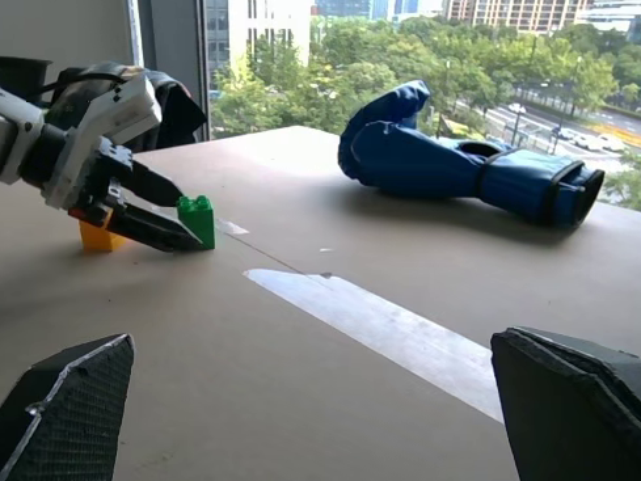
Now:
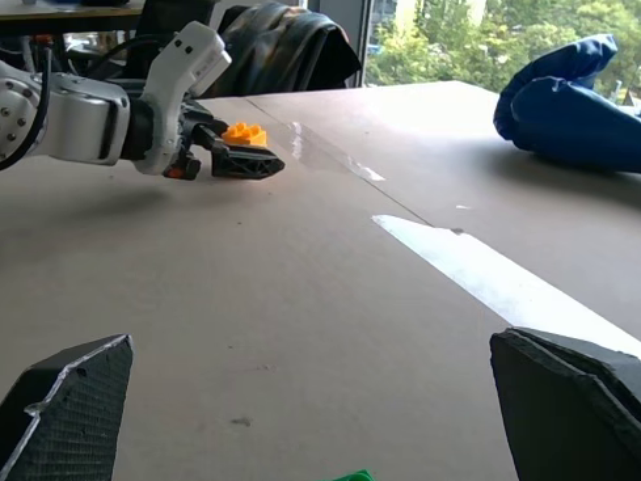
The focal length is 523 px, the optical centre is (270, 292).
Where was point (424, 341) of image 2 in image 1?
[316, 395]
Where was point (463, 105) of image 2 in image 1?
[307, 148]
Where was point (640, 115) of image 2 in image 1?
[458, 148]
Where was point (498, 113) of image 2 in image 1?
[341, 155]
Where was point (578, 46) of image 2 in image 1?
[398, 92]
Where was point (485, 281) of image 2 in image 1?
[360, 321]
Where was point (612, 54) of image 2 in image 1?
[426, 96]
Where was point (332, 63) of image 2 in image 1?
[177, 119]
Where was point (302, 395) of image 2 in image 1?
out of view
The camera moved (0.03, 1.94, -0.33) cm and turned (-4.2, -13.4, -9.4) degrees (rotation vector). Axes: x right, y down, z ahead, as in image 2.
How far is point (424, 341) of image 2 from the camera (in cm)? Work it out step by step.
Match in image 1: (316, 395)
Lens distortion: small
Without the rotation = (316, 395) rotated by (4.2, 13.4, 9.4) degrees = (427, 376)
Shift in y = 376 - 341 = 35 px
Pixels from centre = 376 - 292 = 84 px
Depth = (focal length * move down - pixels from centre * move ahead) / shift = (523 * 1.94 - 84 * (-0.33)) / 35 = (1014.62 - (-27.72)) / 35 = 1042.34 / 35 = 29.8 cm
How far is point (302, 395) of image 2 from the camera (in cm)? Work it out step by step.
Match in image 1: out of view, so can't triangulate
Depth: about 25.3 cm
